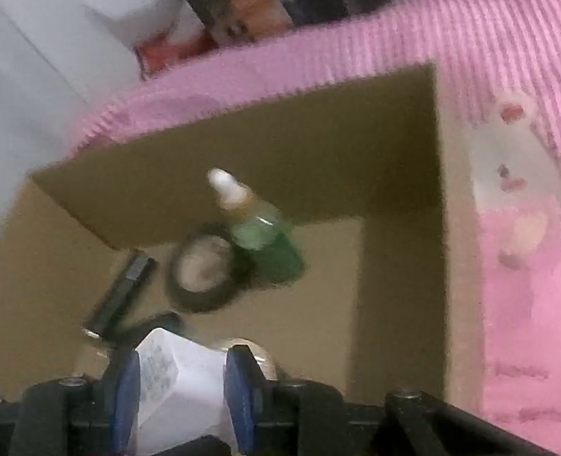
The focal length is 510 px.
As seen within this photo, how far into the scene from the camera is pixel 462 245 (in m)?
0.200

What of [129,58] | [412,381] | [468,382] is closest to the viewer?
[468,382]

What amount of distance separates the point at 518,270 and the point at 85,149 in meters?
0.442

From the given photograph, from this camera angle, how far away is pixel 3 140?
1.250m

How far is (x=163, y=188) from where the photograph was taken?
1.156ft

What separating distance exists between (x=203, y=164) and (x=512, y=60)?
243 millimetres

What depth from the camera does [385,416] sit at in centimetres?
9.2

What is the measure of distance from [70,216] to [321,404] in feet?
1.158

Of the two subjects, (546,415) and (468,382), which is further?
(546,415)

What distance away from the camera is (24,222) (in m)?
0.353

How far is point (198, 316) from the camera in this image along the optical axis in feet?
1.159

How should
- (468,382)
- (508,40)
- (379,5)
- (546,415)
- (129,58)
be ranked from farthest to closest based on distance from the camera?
1. (129,58)
2. (379,5)
3. (508,40)
4. (546,415)
5. (468,382)

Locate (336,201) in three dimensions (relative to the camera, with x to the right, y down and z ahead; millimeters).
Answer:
(36, -17, 334)

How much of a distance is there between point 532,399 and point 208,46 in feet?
4.098

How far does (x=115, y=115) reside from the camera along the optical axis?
519 millimetres

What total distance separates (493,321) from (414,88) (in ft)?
0.426

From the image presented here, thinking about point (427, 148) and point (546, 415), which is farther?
point (427, 148)

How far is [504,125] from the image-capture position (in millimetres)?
323

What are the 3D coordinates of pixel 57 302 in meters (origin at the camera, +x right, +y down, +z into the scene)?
(-0.169, 0.058, 0.370)

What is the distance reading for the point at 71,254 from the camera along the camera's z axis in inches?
15.34

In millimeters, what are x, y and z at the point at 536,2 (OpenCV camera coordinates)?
(225, -187, 376)

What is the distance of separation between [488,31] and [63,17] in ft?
4.147

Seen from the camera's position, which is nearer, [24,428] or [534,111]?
[24,428]
